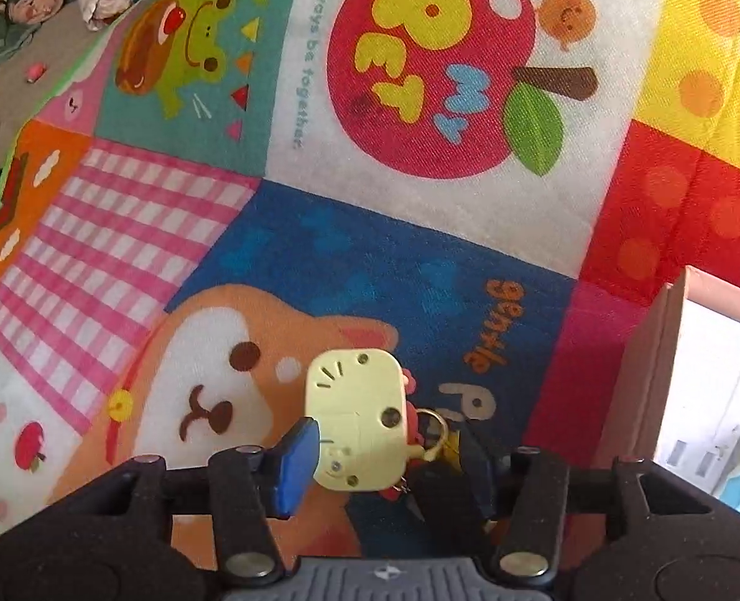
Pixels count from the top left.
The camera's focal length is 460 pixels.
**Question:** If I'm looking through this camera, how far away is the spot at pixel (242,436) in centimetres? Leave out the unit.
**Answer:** 20.0

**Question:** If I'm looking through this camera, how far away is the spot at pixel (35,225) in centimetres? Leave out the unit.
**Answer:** 31.5

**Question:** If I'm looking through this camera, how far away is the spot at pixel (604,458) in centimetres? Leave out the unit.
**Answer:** 15.9

